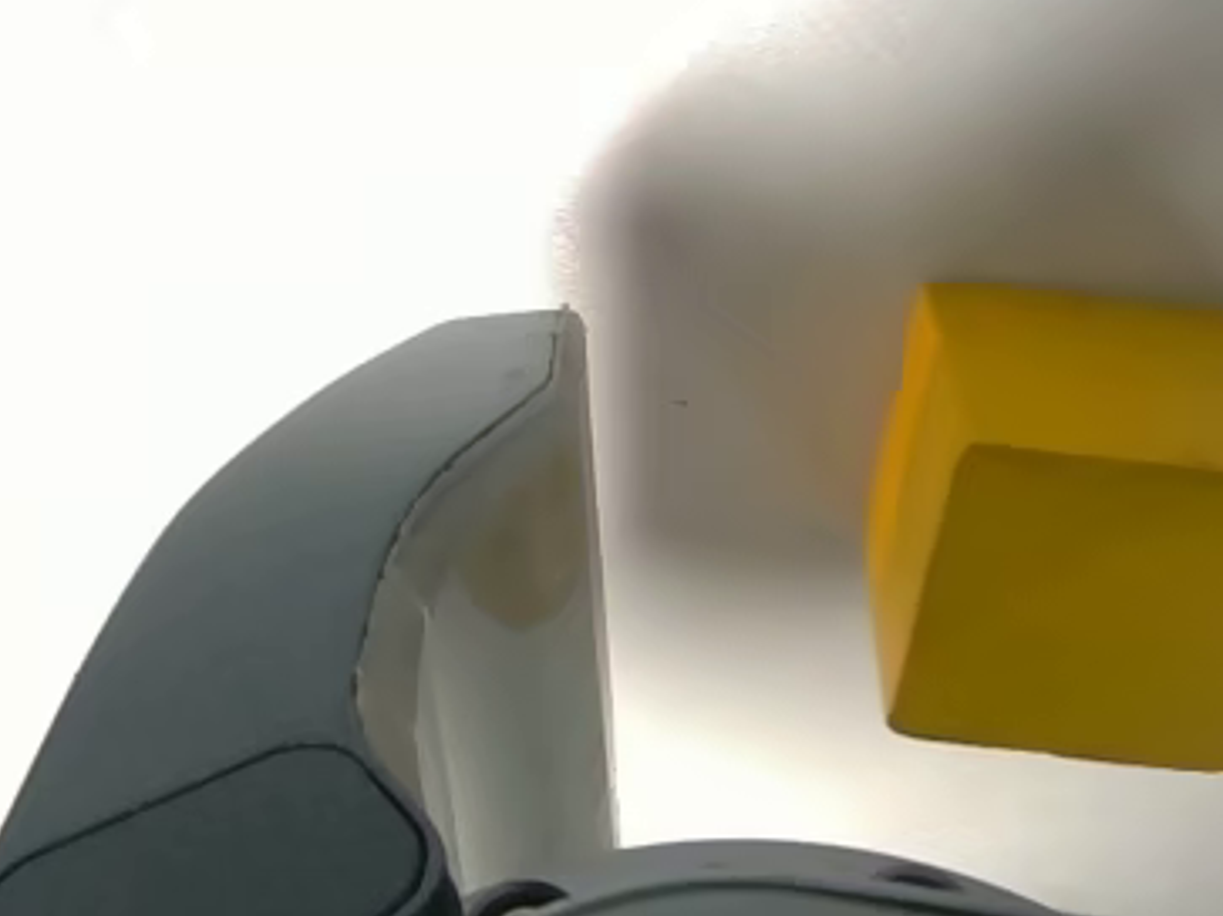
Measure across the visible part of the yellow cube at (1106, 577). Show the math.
True size: about 5.5 cm
Edges: (1083, 760), (1142, 302)
Apparent size = sqrt((1142 - 1083)^2 + (760 - 302)^2) = 462 px
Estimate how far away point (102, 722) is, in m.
0.078
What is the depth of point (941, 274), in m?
0.164
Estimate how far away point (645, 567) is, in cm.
19.3
